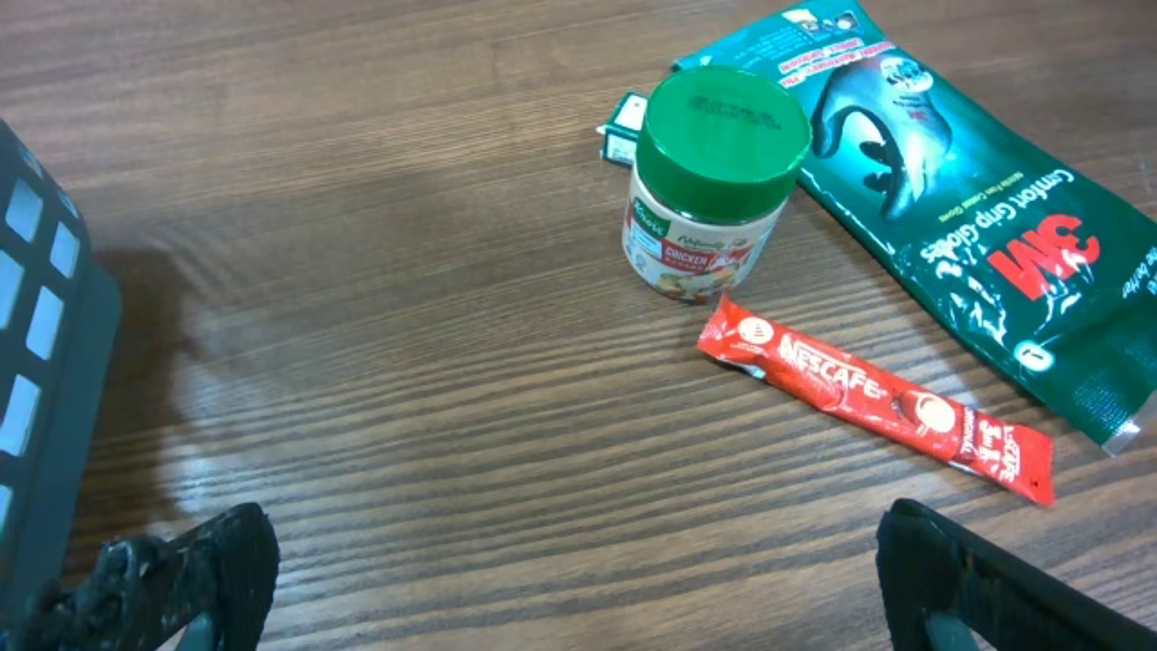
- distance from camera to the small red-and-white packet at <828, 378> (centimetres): 25.3
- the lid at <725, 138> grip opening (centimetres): 6.0
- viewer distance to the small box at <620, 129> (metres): 0.307
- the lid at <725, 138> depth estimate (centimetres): 22.3
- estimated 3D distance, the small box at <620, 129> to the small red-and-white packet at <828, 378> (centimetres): 16.2
